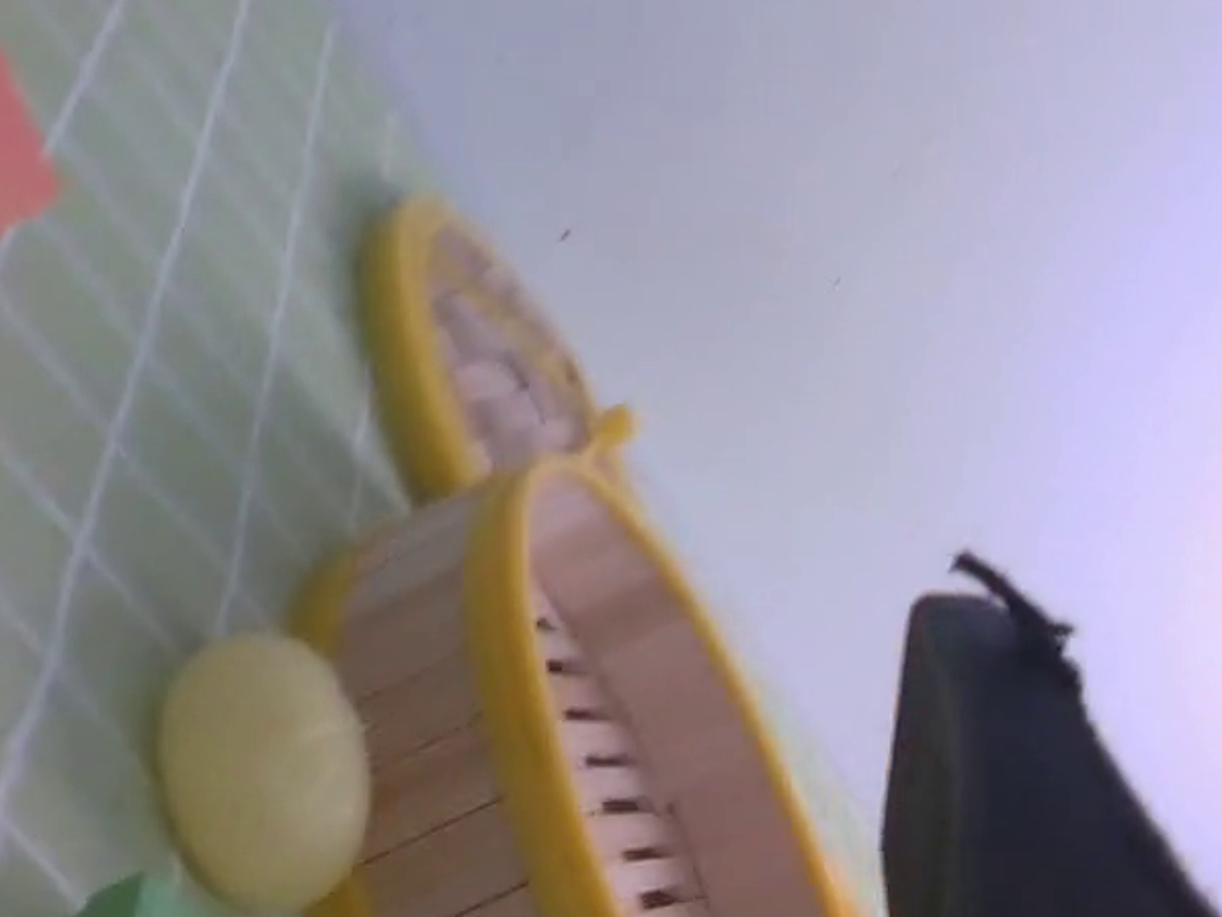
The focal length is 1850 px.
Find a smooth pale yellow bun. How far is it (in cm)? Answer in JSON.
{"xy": [259, 733], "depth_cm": 37.1}
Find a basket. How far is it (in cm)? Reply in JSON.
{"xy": [587, 846], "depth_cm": 39.2}
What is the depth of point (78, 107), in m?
0.498
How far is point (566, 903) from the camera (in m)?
0.387
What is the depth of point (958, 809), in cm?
9.5
